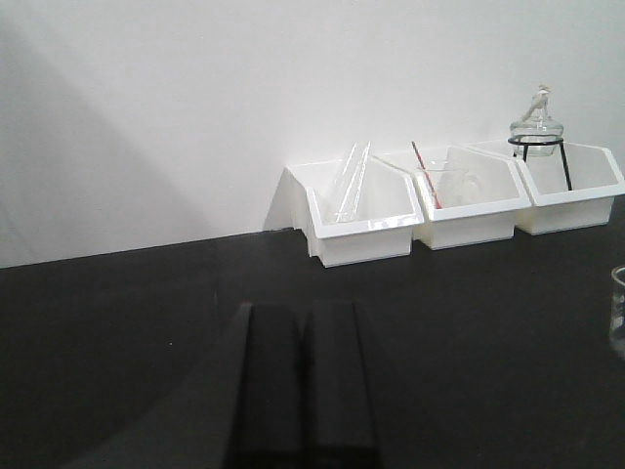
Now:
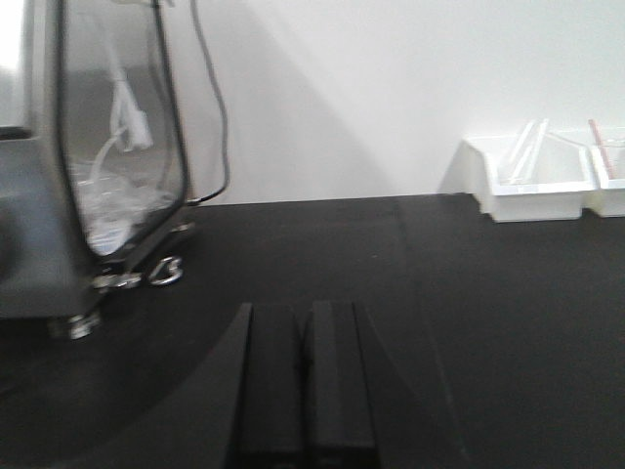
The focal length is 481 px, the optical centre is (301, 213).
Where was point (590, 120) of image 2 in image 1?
[412, 142]
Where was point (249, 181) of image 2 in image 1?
[15, 235]
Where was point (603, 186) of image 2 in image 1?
[430, 217]
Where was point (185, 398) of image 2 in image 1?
on the gripper
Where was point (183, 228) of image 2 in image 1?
out of view
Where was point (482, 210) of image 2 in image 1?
[310, 252]
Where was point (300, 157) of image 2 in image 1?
[86, 200]
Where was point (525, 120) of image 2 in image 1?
[348, 144]
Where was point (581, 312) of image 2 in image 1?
[424, 406]
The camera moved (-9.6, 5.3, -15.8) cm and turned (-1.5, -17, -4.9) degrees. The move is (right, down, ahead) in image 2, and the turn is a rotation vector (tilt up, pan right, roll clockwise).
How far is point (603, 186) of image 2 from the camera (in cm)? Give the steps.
In image 1: (430, 217)
Lens distortion: small
Corrected for the turn = (430, 217) rotated by (1.5, 17, 4.9) degrees = (601, 223)
Shift in y = 223 - 186 = 37 px
Pixels from centre = 223 - 213 = 10 px
Depth = (focal length * move down - pixels from centre * move ahead) / shift = (481 * 5.3 - 10 * (-15.8)) / 37 = (2549.3 - (-158)) / 37 = 2707.3 / 37 = 73.2 cm
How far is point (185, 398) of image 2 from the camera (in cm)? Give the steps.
In image 1: it moves with the camera, so can't triangulate
Estimated depth ≈ 8.1 cm
